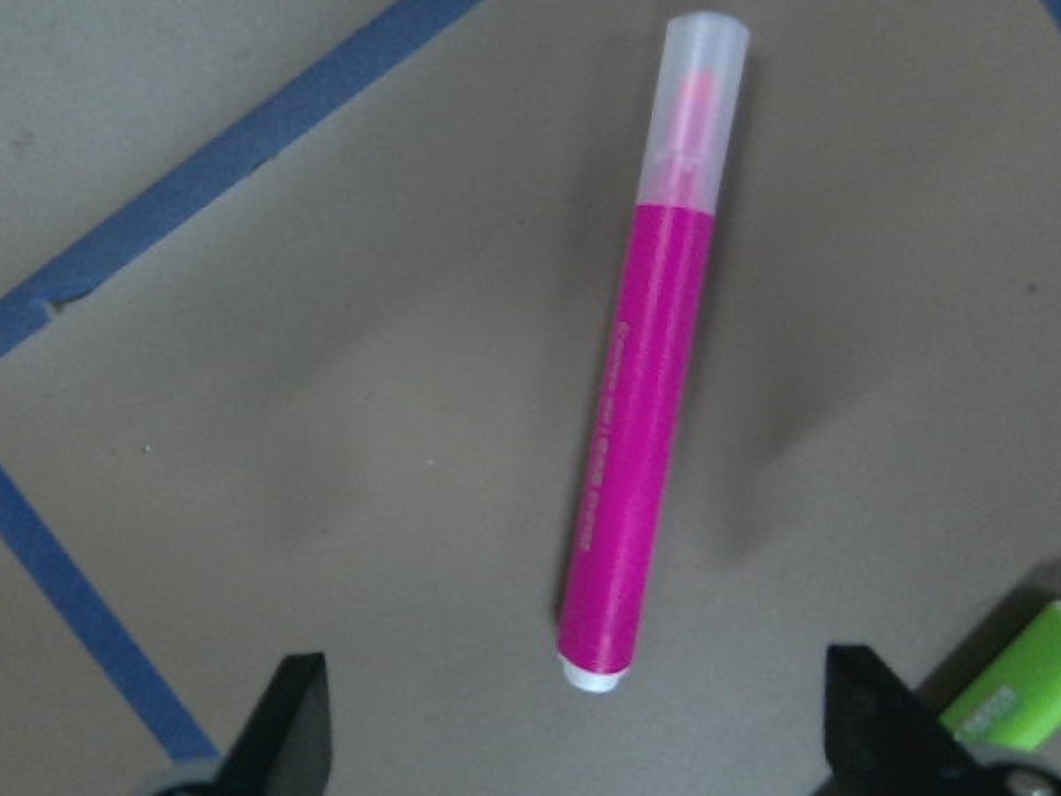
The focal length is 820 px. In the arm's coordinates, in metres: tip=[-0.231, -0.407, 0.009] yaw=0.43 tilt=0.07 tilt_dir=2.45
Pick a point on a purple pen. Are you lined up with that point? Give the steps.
Purple pen: at (705, 44)
Where the gripper would land: (569, 654)
Error right in the image: about 0.028 m
Error up in the image: about 0.120 m
Image right, in the arm's axes = (cos(yaw), sin(yaw)) = (cos(0.43), sin(0.43)) = (0.909, 0.417)
Image up, in the arm's axes = (-sin(yaw), cos(yaw)) = (-0.417, 0.909)
Move = error right * image right + error up * image up = 0.028 * (0.909, 0.417) + 0.120 * (-0.417, 0.909) = (-0.025, 0.121) m
New position = tip + move = (-0.231, -0.407) + (-0.025, 0.121) = (-0.256, -0.286) m
Distance to move = sqrt((-0.025)^2 + 0.121^2) = 0.124 m
Lined up (within 0.02 m)? 0.124 >= 0.02, so no
